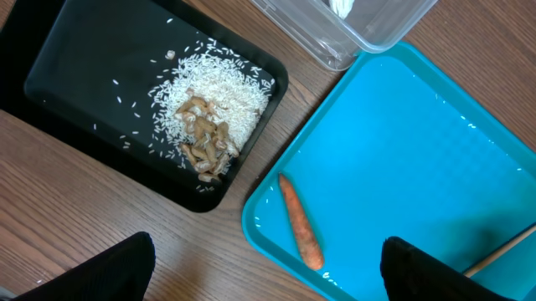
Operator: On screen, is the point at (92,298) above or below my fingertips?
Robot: Below.
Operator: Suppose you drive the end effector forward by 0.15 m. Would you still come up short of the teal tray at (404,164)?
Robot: Yes.
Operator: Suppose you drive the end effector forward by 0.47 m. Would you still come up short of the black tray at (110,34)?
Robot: No.
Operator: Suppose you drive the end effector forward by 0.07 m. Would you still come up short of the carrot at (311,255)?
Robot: Yes.
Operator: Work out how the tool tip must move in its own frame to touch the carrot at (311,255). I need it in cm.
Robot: Right 5.1 cm; down 18.1 cm; forward 16.5 cm.
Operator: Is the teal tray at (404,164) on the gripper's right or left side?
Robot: Right.
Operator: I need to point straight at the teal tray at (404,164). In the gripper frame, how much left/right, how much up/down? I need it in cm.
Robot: Right 17.2 cm; down 9.4 cm.
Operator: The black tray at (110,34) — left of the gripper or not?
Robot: Yes.
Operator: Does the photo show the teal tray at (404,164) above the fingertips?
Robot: Yes.
